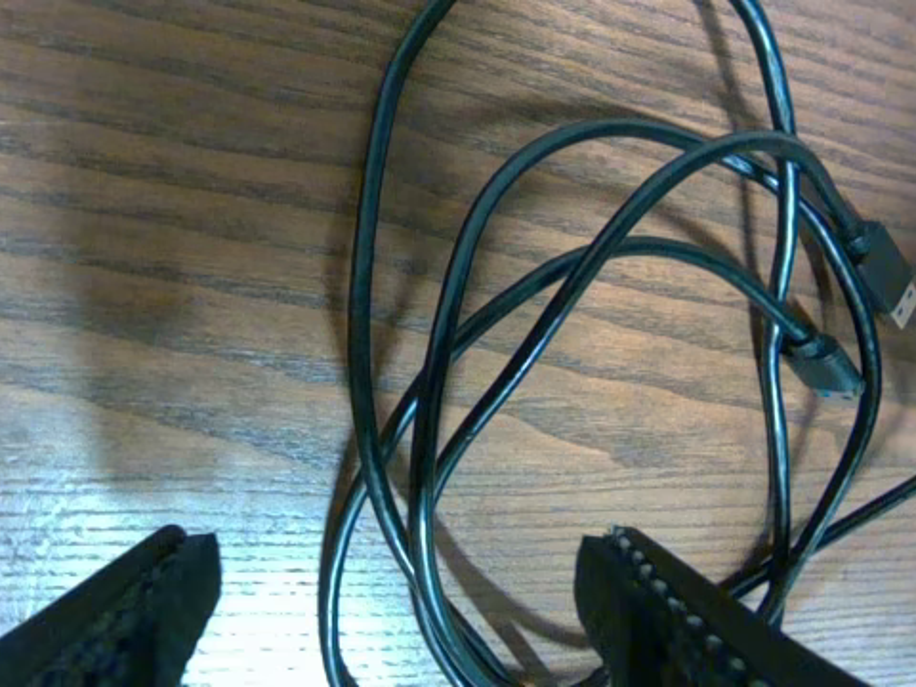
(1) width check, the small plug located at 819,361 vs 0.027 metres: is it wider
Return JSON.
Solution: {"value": false}
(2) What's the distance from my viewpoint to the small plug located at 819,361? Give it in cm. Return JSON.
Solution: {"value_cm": 17.2}
